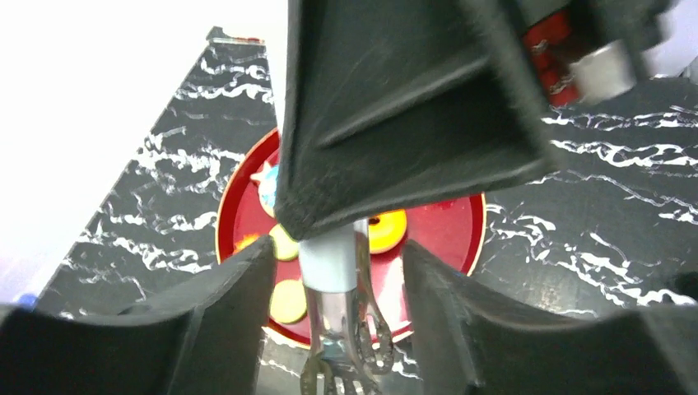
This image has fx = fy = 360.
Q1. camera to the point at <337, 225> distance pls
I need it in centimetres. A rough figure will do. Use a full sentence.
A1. The distance between the lens and the point at <337, 225> is 10 cm.

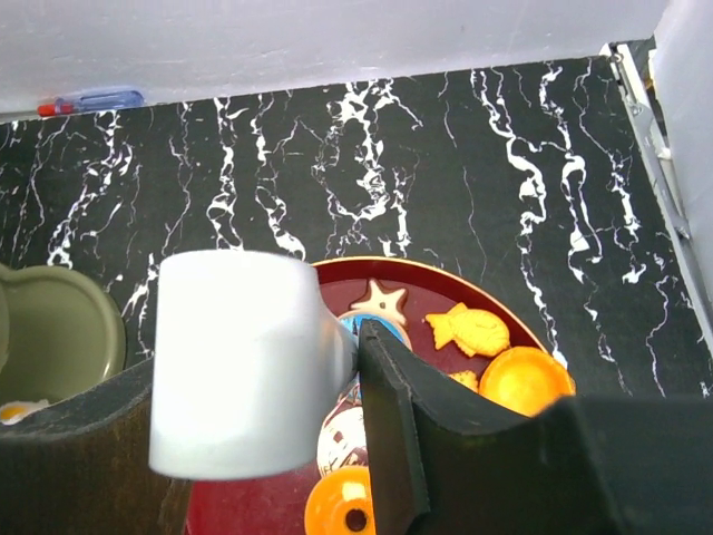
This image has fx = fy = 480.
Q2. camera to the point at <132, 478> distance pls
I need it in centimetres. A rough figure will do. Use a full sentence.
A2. The distance between the lens and the point at <132, 478> is 7 cm.

